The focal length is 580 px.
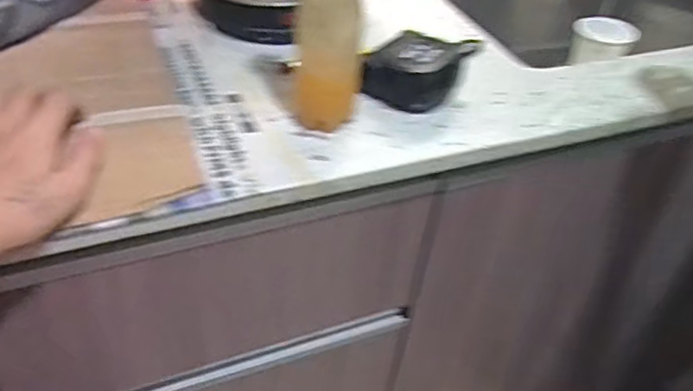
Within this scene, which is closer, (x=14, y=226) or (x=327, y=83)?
(x=14, y=226)

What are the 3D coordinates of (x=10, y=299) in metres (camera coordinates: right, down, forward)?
(-0.238, 0.074, 0.412)

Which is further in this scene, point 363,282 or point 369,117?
point 363,282

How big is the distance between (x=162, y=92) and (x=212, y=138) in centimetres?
8.3

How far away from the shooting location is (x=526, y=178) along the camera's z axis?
1.811 ft

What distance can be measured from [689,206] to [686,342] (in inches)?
25.19

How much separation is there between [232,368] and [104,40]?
1.103ft

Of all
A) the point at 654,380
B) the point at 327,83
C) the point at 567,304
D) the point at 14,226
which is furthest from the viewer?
the point at 654,380

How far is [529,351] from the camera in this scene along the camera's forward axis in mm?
873

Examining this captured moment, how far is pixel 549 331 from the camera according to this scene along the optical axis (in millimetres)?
850

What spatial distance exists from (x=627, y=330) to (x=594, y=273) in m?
0.223

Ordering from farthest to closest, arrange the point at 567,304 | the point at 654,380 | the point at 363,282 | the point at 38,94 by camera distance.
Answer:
the point at 654,380 → the point at 567,304 → the point at 363,282 → the point at 38,94

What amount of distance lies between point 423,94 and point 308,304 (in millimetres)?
228

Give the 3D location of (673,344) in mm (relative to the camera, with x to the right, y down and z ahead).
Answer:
(717, 327, 1275)

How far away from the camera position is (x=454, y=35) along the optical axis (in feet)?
2.137

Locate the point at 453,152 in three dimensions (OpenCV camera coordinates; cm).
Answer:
(8.9, -3.6, 48.3)

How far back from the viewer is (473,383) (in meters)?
0.860

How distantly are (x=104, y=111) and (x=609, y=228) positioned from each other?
59.2 centimetres

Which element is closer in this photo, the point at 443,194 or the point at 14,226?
the point at 14,226

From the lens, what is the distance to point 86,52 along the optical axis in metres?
0.523

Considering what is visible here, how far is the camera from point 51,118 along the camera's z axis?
0.384 meters

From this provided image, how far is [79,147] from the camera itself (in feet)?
1.284

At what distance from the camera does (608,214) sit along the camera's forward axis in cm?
69.1
